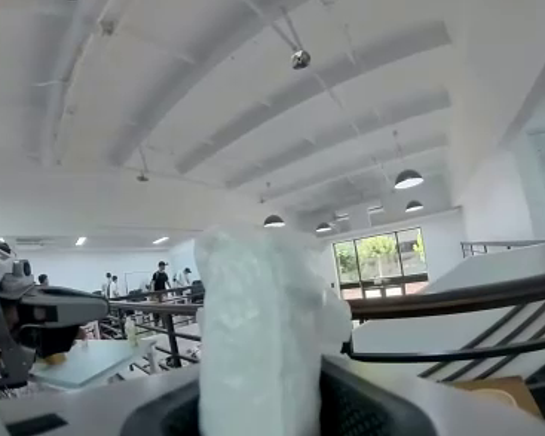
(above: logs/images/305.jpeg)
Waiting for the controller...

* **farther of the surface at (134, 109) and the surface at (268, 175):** surface at (268, 175)
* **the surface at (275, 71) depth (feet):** 9.4
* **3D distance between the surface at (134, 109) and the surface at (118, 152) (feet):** 4.2
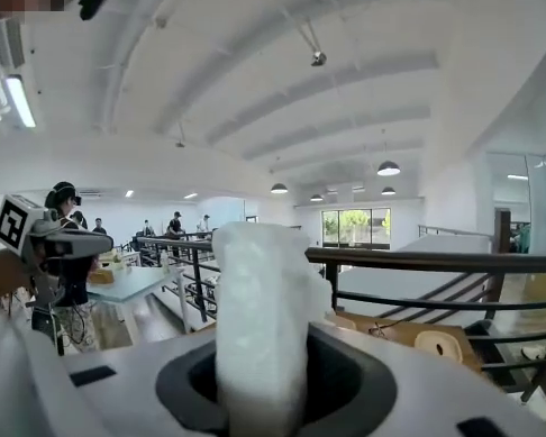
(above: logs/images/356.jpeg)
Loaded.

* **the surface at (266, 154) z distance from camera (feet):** 17.3
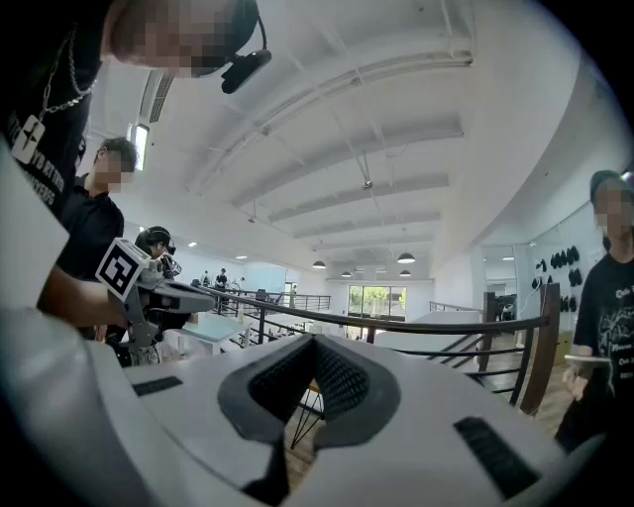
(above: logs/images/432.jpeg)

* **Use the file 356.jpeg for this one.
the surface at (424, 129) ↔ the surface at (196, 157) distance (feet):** 21.2
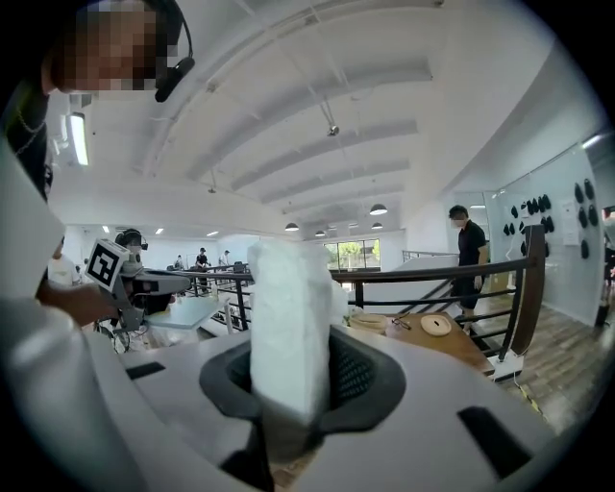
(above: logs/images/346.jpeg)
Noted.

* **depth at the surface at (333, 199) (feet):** 18.9
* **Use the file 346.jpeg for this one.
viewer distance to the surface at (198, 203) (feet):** 13.0
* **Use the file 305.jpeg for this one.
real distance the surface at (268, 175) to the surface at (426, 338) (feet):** 15.8
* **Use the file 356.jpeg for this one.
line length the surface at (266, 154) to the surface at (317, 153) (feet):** 5.7
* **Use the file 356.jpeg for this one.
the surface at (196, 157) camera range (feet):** 16.0
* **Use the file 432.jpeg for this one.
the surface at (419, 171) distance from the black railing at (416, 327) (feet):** 10.6
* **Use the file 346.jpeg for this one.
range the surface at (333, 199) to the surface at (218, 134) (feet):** 15.1
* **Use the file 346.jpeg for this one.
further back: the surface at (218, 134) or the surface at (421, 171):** surface at (421, 171)
